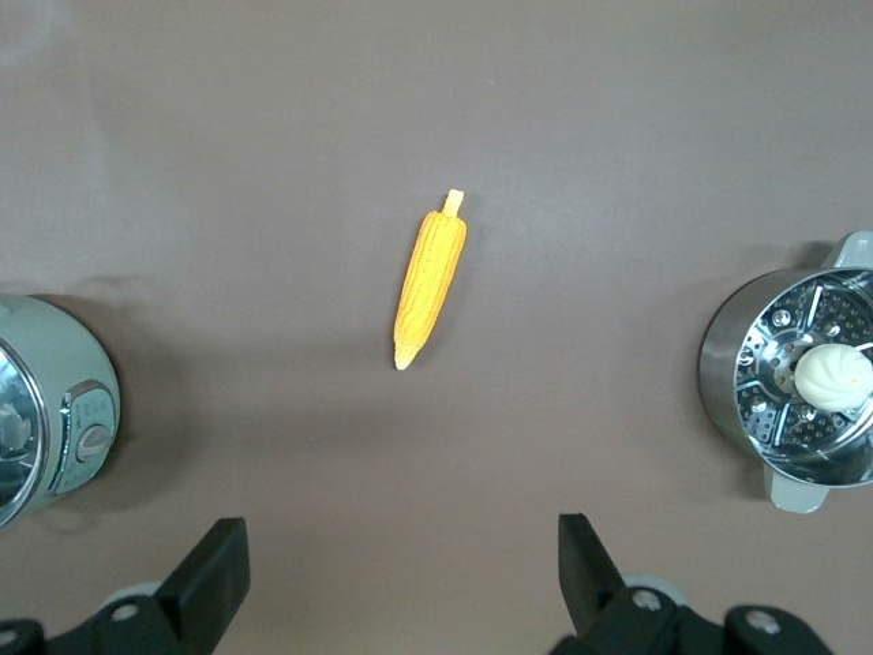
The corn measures 0.047 m across.
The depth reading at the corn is 0.579 m.
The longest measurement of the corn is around 0.210 m.
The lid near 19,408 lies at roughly 0.494 m from the camera.
